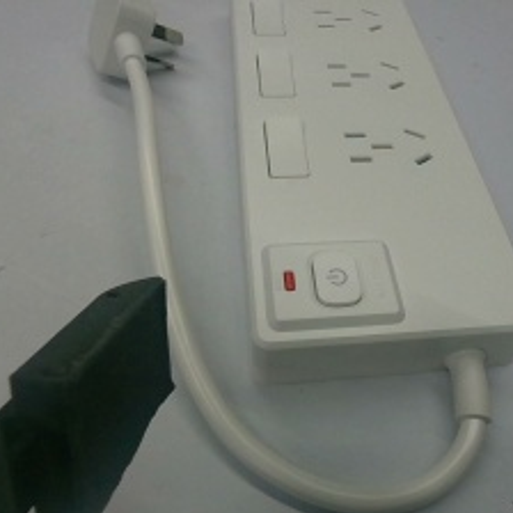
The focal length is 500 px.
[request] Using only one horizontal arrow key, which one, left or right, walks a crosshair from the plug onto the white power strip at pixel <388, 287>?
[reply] right
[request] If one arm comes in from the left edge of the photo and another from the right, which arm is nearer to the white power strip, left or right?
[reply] right
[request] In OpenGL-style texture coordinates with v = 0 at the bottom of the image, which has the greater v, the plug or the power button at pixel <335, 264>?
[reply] the plug
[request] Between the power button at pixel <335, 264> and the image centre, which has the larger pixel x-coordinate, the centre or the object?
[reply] the object
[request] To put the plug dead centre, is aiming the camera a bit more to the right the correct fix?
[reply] no
